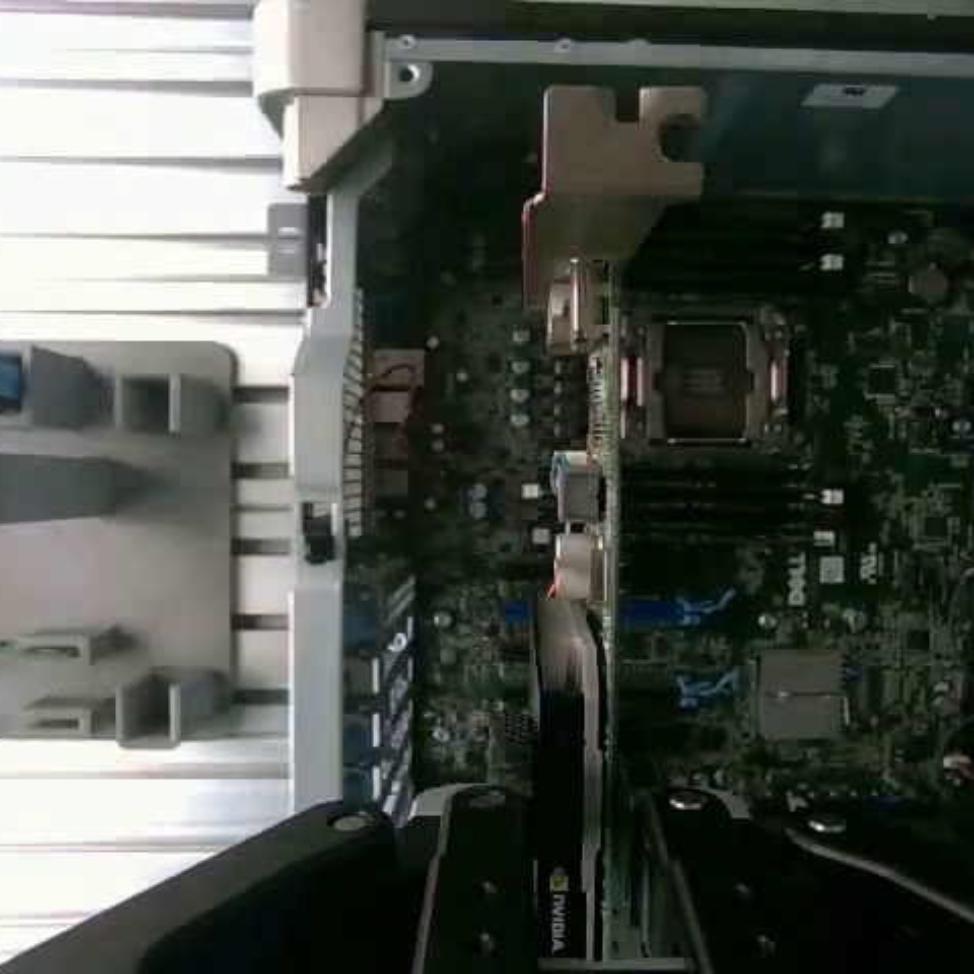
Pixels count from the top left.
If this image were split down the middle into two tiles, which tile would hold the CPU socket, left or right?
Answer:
right
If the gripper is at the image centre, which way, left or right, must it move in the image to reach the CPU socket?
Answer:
right
